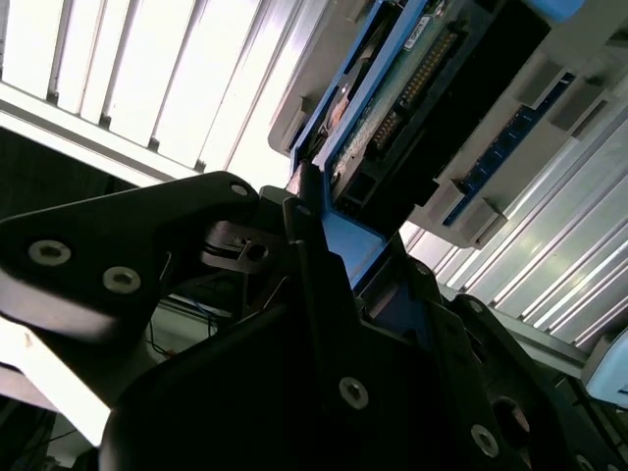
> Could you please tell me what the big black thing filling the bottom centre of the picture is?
A robot gripper
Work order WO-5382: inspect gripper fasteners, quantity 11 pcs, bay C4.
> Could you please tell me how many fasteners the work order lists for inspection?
11 pcs
> Which has more distance from the camera: the point seen at 423,89 or point 33,105?
point 33,105
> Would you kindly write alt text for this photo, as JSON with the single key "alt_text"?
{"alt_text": "A black robot gripper reaching towards a blue-framed piece of electronic equipment, with ribbed metallic panels behind it"}
> Between the point seen at 423,89 and point 499,143, what's the distance, in meters? Roughly is fine.
0.21
> Which object lies further away from the lens, point 16,164 or point 588,368?
point 16,164
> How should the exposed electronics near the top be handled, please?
Gently, by the edges, avoiding static
> Check: point 499,143 nearer than 0.1 metres to camera? Write 1 for yes and 0 for no.
0
